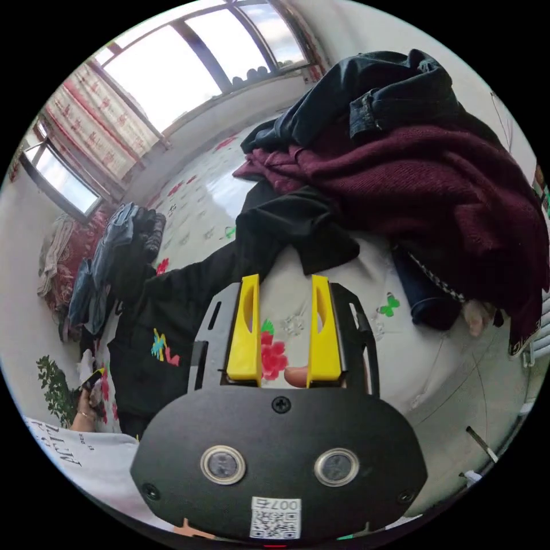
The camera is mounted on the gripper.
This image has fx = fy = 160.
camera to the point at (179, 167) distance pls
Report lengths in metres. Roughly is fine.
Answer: Approximately 1.30m.
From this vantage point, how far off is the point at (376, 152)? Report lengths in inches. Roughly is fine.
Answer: Somewhere near 6in.
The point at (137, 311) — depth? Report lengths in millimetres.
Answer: Roughly 438mm from the viewpoint.
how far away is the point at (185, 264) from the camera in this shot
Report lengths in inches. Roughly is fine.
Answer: I'd estimate 18in.
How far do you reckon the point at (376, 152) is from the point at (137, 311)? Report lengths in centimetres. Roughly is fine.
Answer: I get 74cm.
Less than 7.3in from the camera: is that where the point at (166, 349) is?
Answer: No
